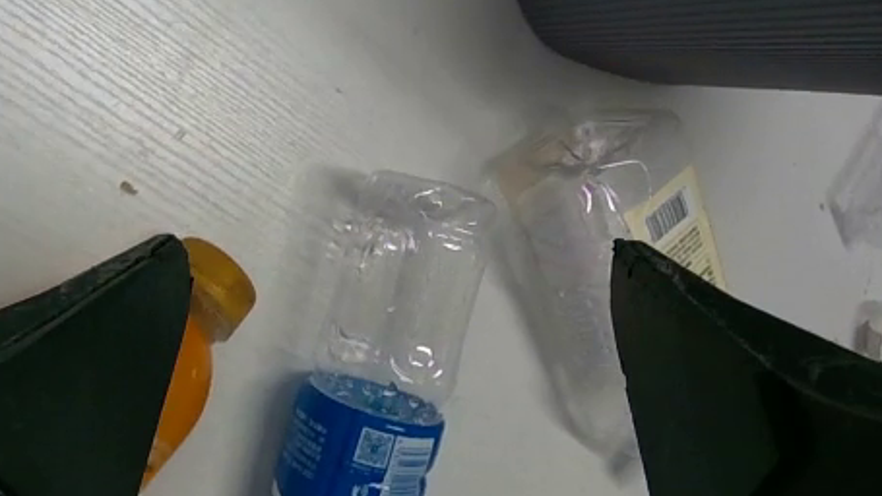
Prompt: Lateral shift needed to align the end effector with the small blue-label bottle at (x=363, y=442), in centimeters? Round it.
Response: 2 cm to the left

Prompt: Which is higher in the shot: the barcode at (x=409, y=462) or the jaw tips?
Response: the jaw tips

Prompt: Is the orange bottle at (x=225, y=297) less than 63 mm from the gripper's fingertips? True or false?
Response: false

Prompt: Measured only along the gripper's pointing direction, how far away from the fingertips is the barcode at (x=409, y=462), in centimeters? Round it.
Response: 2 cm

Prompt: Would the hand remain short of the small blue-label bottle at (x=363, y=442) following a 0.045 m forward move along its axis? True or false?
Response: false

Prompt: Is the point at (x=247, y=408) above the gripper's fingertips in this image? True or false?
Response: false

